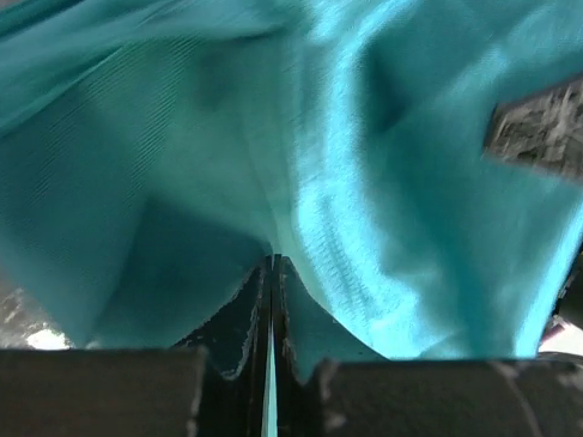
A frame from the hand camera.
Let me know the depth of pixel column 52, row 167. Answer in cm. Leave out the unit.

10

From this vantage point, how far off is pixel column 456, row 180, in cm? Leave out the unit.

14

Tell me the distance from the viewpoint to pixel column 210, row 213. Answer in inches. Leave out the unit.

5

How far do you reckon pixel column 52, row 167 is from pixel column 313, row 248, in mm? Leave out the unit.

77

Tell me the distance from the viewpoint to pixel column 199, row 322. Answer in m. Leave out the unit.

0.13

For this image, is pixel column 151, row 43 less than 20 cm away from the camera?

Yes.

